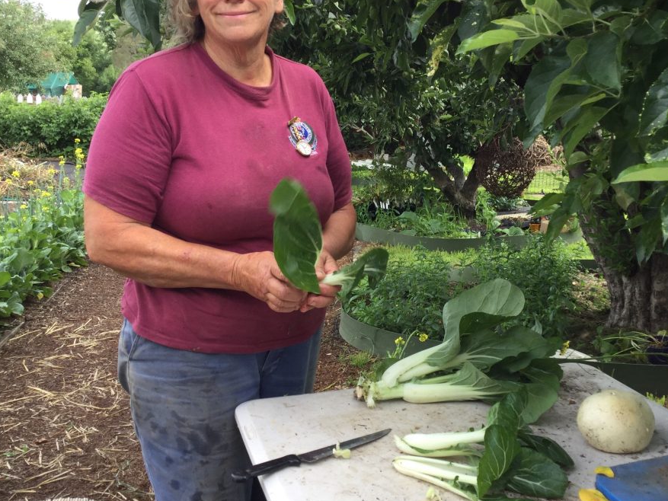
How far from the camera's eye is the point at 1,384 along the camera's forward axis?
501cm

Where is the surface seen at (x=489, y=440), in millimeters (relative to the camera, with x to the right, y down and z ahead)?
(324, 396, 1521)

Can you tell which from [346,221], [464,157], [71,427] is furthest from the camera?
[464,157]

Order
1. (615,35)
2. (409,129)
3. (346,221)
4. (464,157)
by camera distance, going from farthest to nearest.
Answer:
(464,157), (409,129), (346,221), (615,35)

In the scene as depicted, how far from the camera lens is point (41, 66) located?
136ft

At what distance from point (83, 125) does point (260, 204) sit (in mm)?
20350

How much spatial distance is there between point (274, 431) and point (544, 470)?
0.65m

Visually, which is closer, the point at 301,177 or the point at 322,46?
the point at 301,177

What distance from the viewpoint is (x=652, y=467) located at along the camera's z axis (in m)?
1.63

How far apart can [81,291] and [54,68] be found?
42817 mm

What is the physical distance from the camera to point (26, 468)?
3.97 meters

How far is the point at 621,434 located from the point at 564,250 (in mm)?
5310

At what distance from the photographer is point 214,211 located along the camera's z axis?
1.93 m

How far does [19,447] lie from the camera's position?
13.8 feet

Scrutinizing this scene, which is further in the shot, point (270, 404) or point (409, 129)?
point (409, 129)

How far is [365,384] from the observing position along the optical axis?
203 centimetres

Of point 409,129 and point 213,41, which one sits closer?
point 213,41

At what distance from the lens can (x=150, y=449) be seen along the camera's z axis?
82.8 inches

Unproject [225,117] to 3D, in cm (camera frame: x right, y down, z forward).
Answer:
(-29, -36, 198)

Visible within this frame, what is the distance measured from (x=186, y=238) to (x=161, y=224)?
8 cm

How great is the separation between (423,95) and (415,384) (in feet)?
22.6

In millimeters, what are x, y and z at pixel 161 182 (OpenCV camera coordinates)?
(-445, -176, 1910)

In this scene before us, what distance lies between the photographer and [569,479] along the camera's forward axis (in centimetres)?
163
